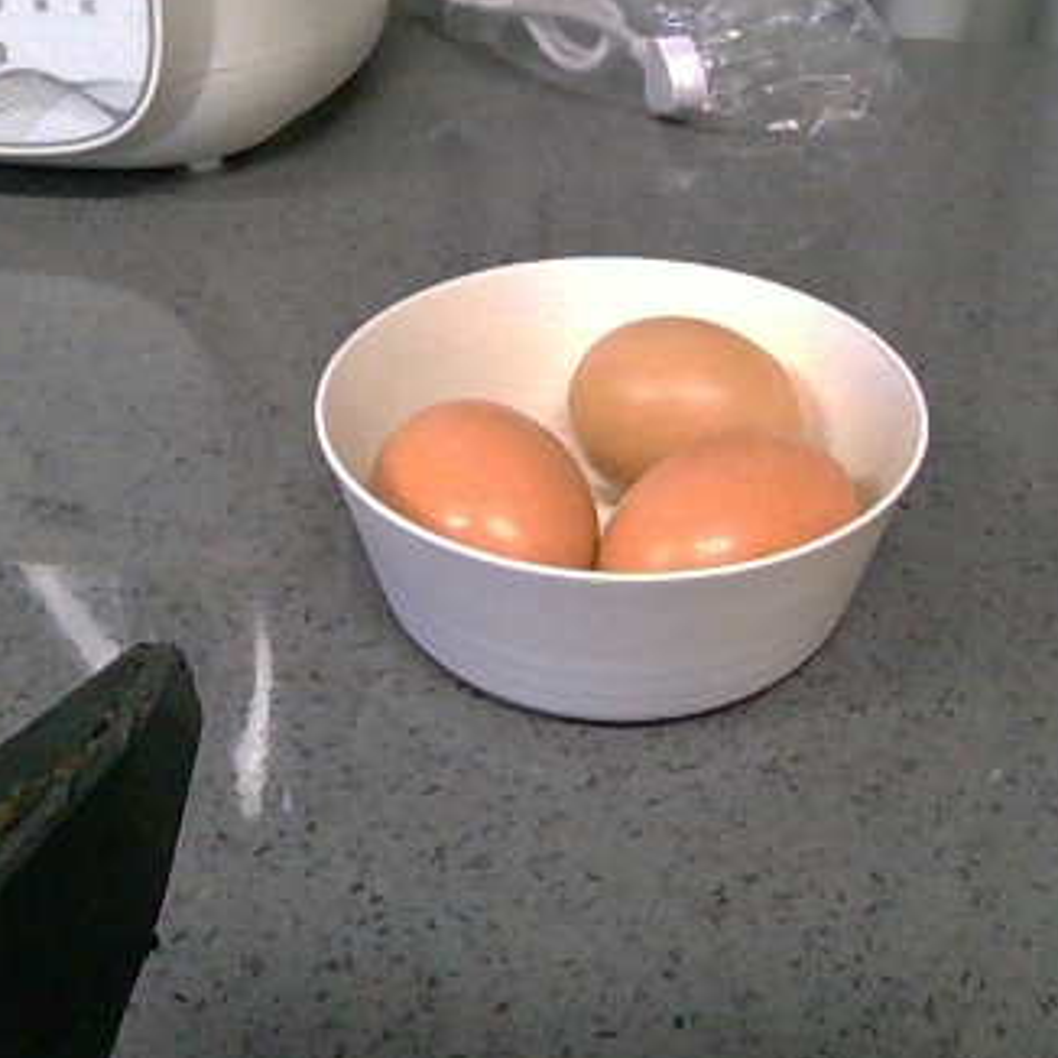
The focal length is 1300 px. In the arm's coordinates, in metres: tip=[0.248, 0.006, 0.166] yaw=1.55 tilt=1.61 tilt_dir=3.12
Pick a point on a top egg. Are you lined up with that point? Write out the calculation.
Top egg: pixel (673, 381)
Where the gripper would land if lowered vertically: below the image
Gap right in the image ≈ 0.007 m
Gap up in the image ≈ 0.163 m
Image right, in the arm's axes = (cos(yaw), sin(yaw)) = (cos(1.55), sin(1.55)) = (0.021, 1.000)
Image up, in the arm's axes = (-sin(yaw), cos(yaw)) = (-1.000, 0.021)
Move = gap right × image right + gap up × image up = 0.007 × (0.021, 1.000) + 0.163 × (-1.000, 0.021) = (-0.163, 0.010) m
Target = tip + move = (0.248, 0.006) + (-0.163, 0.010) = (0.085, 0.016) m
Distance to move = √((-0.163)² + 0.010²) = 0.163 m
Lined up (within 0.02 m)? 0.163 ≥ 0.02, so no
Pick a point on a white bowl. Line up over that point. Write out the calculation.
White bowl: pixel (566, 640)
Where the gripper would land if lowered vertically: below the image
Gap right in the image ≈ -0.015 m
Gap up in the image ≈ 0.095 m
Image right, in the arm's axes = (cos(yaw), sin(yaw)) = (cos(1.55), sin(1.55)) = (0.021, 1.000)
Image up, in the arm's axes = (-sin(yaw), cos(yaw)) = (-1.000, 0.021)
Move = gap right × image right + gap up × image up = -0.015 × (0.021, 1.000) + 0.095 × (-1.000, 0.021) = (-0.095, -0.013) m
Target = tip + move = (0.248, 0.006) + (-0.095, -0.013) = (0.153, -0.007) m
Distance to move = √((-0.095)² + (-0.013)²) = 0.096 m
Lined up to begin with (within 0.02 m)? 0.096 ≥ 0.02, so no
